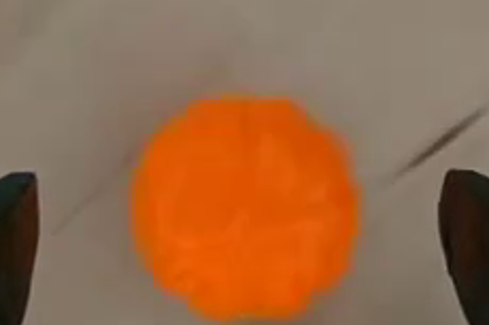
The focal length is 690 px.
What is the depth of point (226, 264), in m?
0.137
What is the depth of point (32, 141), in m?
0.166
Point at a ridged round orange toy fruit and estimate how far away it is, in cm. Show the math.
Location: (247, 204)
Edges: (130, 209), (358, 209)
Size in pixels = 358 − 130 = 228 px
Actual size ≈ 4.8 cm
Depth = focal length × actual size / size in pixels = 690 × 4.8 / 228 = 14.5 cm
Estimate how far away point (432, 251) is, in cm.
17.2
